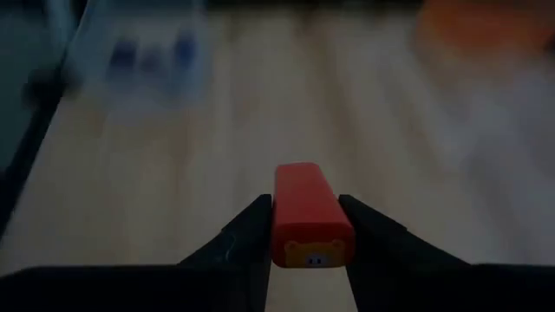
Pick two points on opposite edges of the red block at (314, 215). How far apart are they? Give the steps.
Real span ≈ 2.2 cm
Edge pixels: (273, 215), (345, 215)
Span in pixels = 345 − 273 = 72 px
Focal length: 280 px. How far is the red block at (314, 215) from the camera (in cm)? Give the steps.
Distance = focal length × real span / span in pixels = 280 × 2.2 / 72 = 8.6 cm
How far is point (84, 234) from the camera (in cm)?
23.9
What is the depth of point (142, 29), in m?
0.382
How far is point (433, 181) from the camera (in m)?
0.290
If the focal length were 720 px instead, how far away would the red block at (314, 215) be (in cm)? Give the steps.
Distance = focal length × real span / span in pixels = 720 × 2.2 / 72 = 22.0 cm
